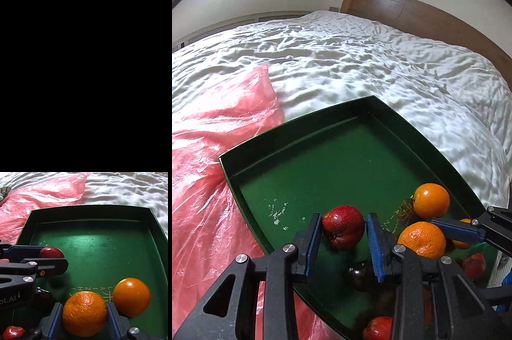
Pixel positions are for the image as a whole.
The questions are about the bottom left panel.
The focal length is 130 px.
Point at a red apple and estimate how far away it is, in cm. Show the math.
Position in the image: (51, 252)
Edge pixels: (40, 252), (62, 252)
Size in the image = 62 - 40 = 22 px
True size: about 2.6 cm
Distance = focal length * true size / size in the image = 130 * 2.6 / 22 = 15.4 cm
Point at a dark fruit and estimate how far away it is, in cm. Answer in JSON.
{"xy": [42, 298], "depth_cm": 13.6}
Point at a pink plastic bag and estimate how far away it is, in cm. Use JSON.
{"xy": [46, 192], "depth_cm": 25.6}
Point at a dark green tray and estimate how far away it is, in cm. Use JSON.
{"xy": [88, 208], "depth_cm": 20.5}
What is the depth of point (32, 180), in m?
0.332
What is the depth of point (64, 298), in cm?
15.5
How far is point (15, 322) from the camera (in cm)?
14.1
